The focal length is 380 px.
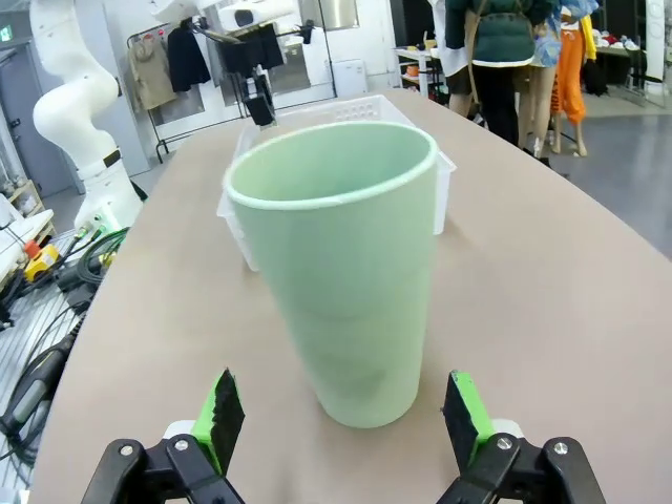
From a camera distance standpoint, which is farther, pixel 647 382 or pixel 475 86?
pixel 475 86

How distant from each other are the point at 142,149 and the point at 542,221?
13.015 ft

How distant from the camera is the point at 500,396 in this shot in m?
0.217

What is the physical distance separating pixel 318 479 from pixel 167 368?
0.519 feet

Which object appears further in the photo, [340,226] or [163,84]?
[163,84]

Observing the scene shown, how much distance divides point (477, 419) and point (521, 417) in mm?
133

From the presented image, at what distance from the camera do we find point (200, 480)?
7.8 centimetres

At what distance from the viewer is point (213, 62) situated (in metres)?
3.383

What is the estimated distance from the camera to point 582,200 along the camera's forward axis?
1.246ft

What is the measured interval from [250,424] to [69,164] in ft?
14.999

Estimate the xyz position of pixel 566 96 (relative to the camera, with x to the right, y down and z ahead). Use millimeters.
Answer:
(1594, -1178, 2139)

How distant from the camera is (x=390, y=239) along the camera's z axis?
129mm

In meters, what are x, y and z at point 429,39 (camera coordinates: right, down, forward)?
(0.782, -1.906, 2.770)

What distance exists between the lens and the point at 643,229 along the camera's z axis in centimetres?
159.1

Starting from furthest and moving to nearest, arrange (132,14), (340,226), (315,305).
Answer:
(132,14) → (315,305) → (340,226)

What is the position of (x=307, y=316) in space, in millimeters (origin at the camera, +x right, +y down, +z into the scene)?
(-12, 21, 154)

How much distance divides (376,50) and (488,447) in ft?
14.021

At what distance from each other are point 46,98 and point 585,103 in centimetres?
464.8

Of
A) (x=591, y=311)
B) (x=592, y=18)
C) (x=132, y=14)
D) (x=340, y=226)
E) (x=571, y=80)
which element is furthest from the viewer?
(x=592, y=18)

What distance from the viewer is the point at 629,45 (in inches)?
125.48

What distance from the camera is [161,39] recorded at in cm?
310.2

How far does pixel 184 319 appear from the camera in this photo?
0.327 metres

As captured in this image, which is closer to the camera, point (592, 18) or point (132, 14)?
point (132, 14)
